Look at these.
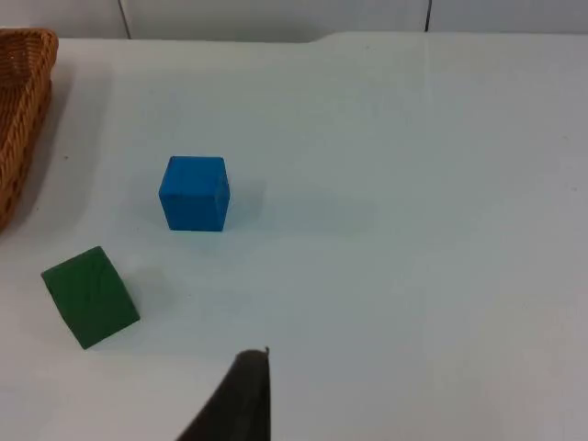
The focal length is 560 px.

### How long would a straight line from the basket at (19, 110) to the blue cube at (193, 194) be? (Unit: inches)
8.0 inches

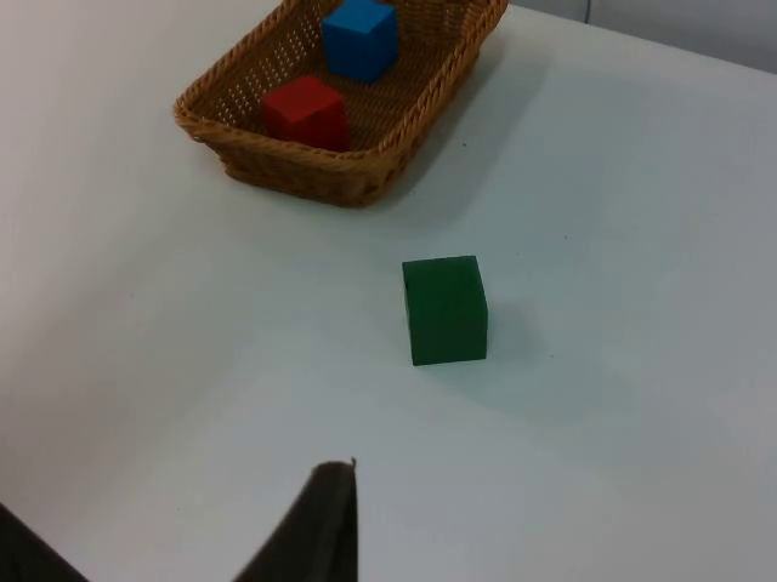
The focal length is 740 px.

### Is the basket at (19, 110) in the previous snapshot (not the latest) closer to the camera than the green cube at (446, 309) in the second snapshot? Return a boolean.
false

